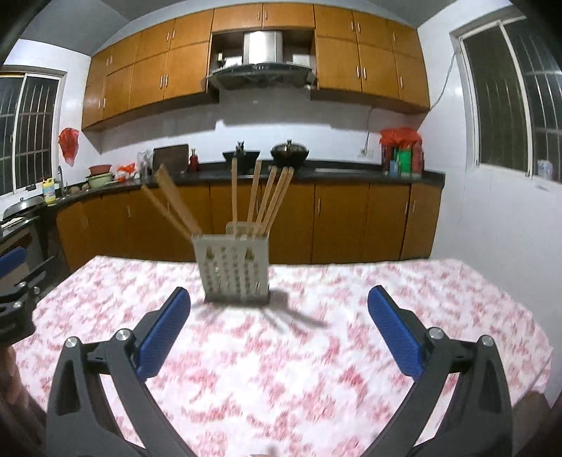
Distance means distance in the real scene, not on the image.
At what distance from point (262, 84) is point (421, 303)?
6.585 feet

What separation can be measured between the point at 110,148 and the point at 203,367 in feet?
9.185

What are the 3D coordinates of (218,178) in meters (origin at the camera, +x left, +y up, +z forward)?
(0.438, 0.365, 1.477)

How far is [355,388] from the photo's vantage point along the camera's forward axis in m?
0.213

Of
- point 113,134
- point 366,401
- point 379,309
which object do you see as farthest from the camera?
point 113,134

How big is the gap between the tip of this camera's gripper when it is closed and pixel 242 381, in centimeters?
20.1

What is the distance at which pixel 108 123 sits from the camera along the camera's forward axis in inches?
62.23

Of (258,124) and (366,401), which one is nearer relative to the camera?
(366,401)

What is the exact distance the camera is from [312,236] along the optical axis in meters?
1.620

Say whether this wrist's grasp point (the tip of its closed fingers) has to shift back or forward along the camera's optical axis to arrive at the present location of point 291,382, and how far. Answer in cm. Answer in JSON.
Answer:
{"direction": "forward", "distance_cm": 10.3}

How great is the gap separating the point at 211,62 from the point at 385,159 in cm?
185.2

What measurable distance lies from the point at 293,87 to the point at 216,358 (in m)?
2.150

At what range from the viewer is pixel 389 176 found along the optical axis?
154.9 centimetres

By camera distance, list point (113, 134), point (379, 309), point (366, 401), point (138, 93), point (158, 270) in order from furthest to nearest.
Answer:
point (113, 134) > point (138, 93) > point (158, 270) > point (366, 401) > point (379, 309)

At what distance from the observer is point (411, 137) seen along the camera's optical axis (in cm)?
167.6

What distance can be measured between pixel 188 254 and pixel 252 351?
1.553 metres

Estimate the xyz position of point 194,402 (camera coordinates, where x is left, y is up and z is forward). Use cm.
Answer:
(10.6, -21.6, 18.8)

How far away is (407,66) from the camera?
1309mm

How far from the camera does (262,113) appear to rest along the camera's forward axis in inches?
72.34

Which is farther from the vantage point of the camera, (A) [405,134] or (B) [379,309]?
(A) [405,134]

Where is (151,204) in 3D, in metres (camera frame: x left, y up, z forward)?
(1.034, 0.202, 1.522)

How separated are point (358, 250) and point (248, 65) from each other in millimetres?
1712

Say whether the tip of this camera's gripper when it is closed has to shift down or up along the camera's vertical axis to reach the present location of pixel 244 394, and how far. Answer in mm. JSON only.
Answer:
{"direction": "down", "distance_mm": 172}

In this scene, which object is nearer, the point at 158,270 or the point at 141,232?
the point at 158,270

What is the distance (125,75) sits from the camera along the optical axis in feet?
4.239

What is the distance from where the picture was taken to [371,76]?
138.1 cm

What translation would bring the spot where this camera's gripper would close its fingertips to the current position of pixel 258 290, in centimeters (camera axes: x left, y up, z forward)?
(4.1, -7.8, 26.1)
